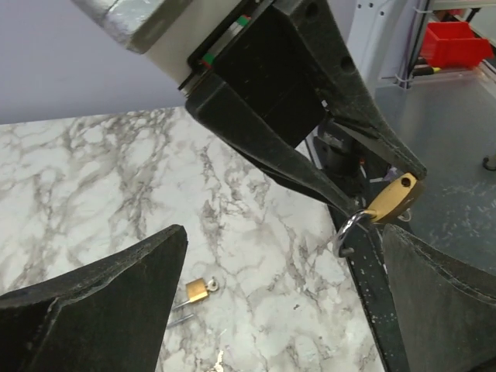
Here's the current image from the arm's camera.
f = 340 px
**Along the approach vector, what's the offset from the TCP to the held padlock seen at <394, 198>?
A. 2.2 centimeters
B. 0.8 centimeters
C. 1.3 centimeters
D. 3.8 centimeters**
D. 3.8 centimeters

